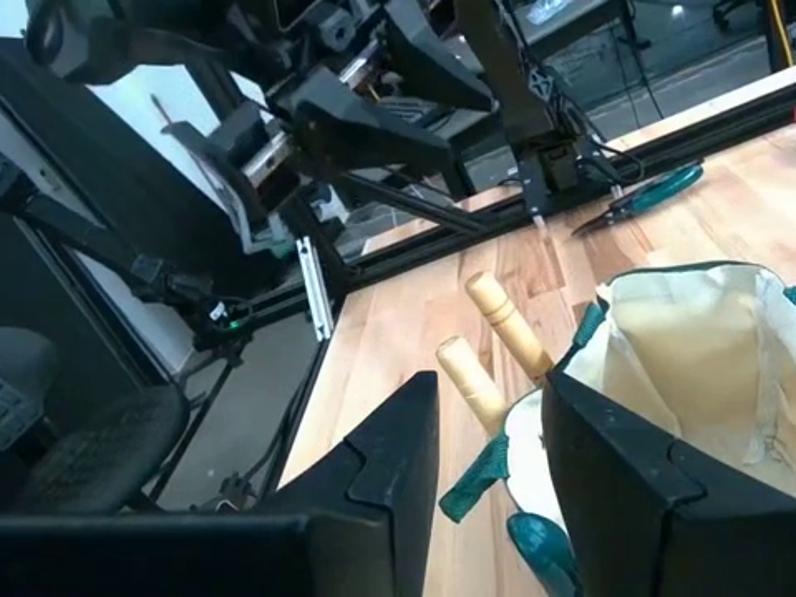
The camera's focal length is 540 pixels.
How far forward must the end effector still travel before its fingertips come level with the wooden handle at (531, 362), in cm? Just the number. 17.3
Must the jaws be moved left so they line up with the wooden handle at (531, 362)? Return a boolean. False
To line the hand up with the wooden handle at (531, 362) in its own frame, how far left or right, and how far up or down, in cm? 3.6 right, 8.3 down
